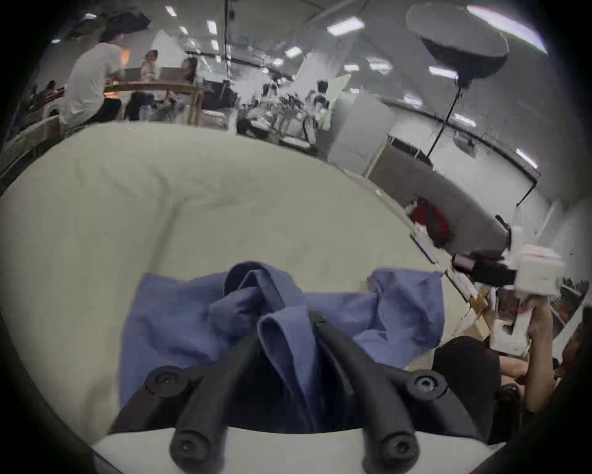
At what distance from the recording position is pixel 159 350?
83mm

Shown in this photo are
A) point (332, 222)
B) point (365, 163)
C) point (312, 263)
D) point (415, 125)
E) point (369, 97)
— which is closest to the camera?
point (312, 263)

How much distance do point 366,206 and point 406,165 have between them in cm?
71.1

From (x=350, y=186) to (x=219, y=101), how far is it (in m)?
7.62

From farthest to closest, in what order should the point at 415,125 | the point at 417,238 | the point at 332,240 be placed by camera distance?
the point at 415,125
the point at 417,238
the point at 332,240

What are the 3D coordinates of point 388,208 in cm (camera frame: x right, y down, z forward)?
(46.9, -14.9, 81.1)

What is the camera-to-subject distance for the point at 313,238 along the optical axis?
1.047 feet

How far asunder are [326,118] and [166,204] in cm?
379.1

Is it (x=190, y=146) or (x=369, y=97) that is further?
(x=369, y=97)

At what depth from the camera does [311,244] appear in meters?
0.30

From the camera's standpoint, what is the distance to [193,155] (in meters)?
0.41

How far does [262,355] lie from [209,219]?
0.23m

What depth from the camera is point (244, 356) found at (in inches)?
2.49

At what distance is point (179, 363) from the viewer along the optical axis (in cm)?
8.3

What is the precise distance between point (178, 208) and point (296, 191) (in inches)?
12.09

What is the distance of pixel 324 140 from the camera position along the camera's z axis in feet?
10.56

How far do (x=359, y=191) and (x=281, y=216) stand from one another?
0.61 metres

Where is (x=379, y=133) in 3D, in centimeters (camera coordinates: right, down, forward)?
(163.9, -205.4, 283.3)

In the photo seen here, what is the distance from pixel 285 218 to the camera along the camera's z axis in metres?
0.34

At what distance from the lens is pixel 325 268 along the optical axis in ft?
0.88

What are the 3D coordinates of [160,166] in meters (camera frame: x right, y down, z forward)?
(-0.316, -0.165, 0.306)

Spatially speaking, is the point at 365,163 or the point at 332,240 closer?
the point at 332,240

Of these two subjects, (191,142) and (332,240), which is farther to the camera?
(191,142)
